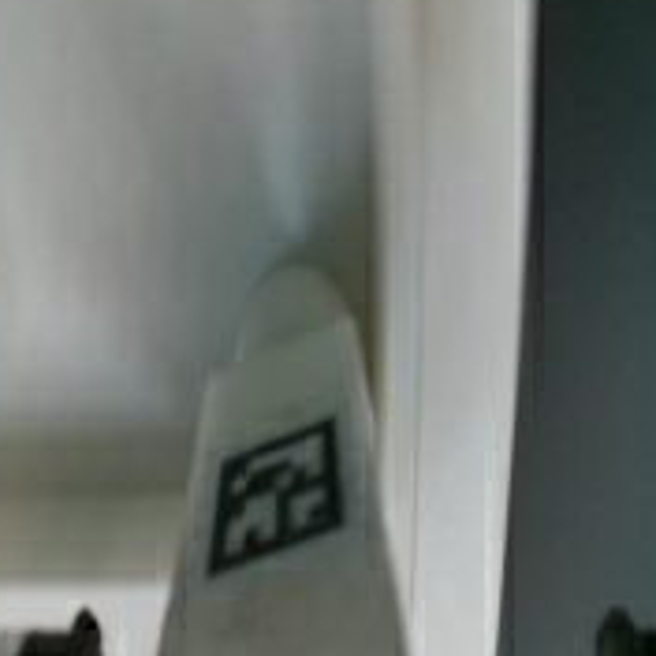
What is the direct line distance between the point at 39,303 and the point at 616,601?
[A] 11.1cm
[B] 16.7cm
[B]
How much more remote from the camera is the point at 39,303 than the point at 370,527?
[A] 6.4cm
[B] 3.8cm
[A]
I'd like the distance from the camera to the point at 9,497.
[A] 15.2cm
[B] 7.8cm
[A]
how far away is the point at 281,61 from the camera in this shot
[A] 13.7cm
[B] 35.8cm
[C] 8.5cm
[D] 22.2cm
[A]
I'm wondering how far the point at 594,557 is from the point at 370,527.
[A] 11.6cm
[B] 23.8cm
[C] 49.0cm
[D] 100.7cm
[A]
